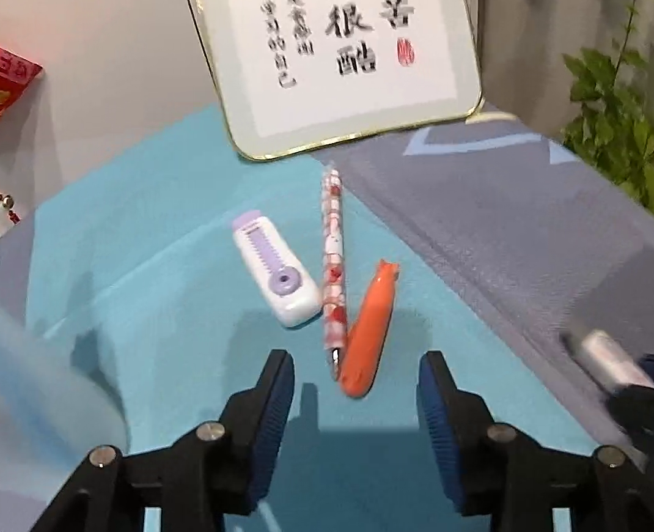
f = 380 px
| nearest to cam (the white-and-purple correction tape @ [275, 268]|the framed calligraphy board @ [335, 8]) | the white-and-purple correction tape |
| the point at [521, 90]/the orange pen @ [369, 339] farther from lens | the point at [521, 90] |
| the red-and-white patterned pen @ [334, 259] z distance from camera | 19 cm |
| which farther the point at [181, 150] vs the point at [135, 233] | the point at [181, 150] |
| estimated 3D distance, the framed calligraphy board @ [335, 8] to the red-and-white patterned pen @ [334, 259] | 18 cm |
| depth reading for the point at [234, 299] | 19 cm |
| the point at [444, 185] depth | 22 cm |
